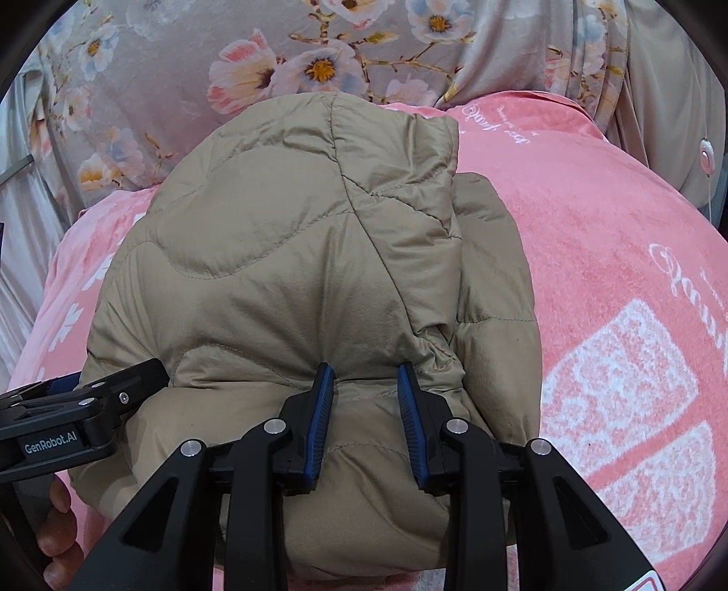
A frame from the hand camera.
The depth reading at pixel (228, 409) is 9.7 centimetres.
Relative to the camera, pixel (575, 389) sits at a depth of 11.1 centimetres.
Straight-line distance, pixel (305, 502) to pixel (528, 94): 81.4 centimetres.
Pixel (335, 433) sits 9.8 centimetres from the camera.
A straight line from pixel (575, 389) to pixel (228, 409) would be 16.3 centimetres long.
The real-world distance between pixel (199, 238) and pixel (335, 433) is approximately 10.7 centimetres.
